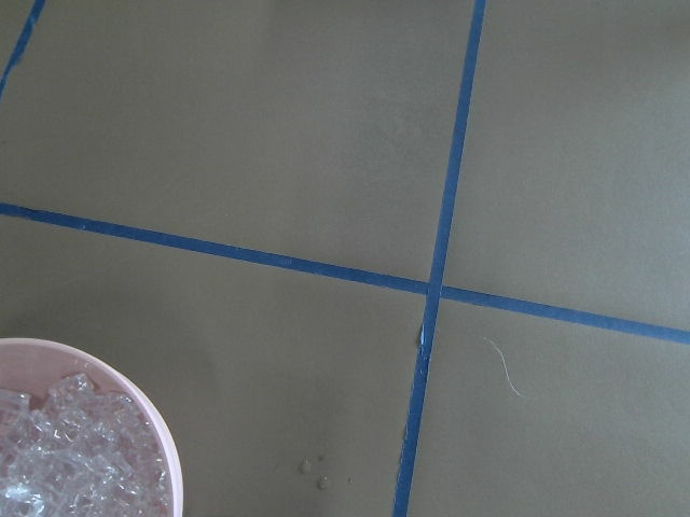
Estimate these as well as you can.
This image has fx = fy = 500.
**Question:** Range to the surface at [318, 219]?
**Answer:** Around 16.1 in

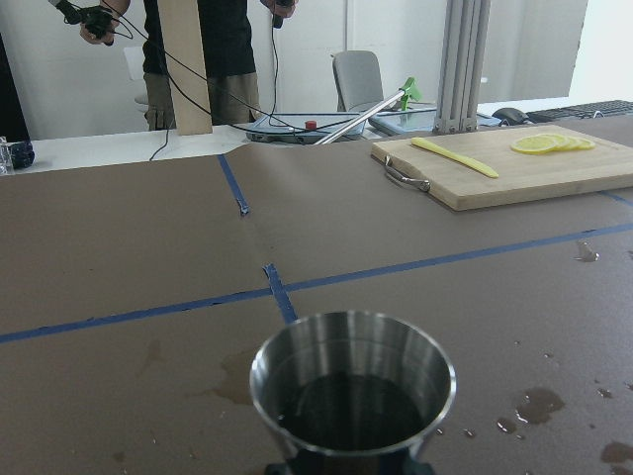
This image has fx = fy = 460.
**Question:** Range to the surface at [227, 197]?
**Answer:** Around 21.2 in

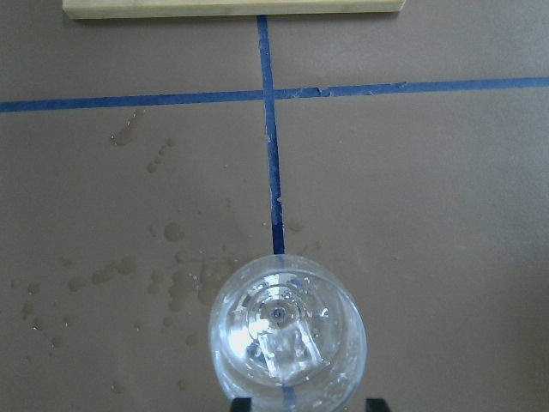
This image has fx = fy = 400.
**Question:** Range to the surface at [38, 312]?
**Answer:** Around 13.6 in

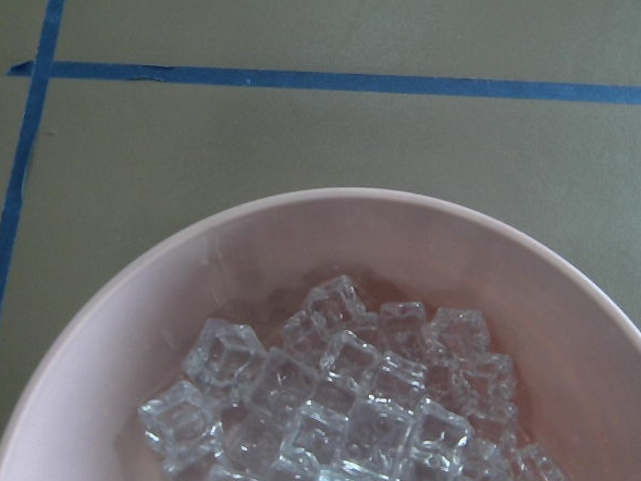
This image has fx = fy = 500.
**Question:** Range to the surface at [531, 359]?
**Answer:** Around 7.3 in

